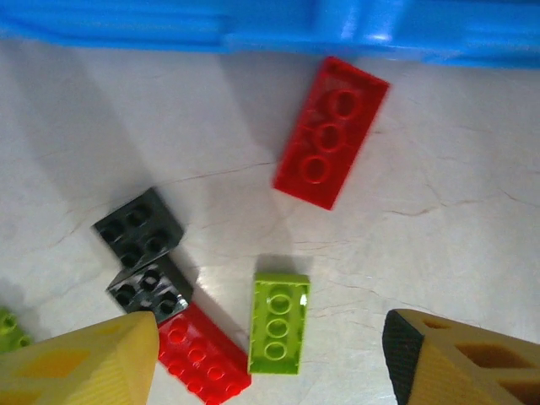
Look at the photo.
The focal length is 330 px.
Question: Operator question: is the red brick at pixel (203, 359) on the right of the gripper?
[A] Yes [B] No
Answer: [B] No

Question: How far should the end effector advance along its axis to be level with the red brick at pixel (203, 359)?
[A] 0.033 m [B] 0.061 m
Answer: [B] 0.061 m

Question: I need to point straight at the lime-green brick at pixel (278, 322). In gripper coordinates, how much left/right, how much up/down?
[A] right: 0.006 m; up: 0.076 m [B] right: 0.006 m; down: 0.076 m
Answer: [B] right: 0.006 m; down: 0.076 m

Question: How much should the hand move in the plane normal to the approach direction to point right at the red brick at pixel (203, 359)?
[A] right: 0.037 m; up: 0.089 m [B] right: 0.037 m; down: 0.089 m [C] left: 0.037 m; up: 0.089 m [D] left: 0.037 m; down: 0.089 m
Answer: [D] left: 0.037 m; down: 0.089 m

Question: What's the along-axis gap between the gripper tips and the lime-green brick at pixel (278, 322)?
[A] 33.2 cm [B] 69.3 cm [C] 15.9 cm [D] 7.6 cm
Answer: [D] 7.6 cm

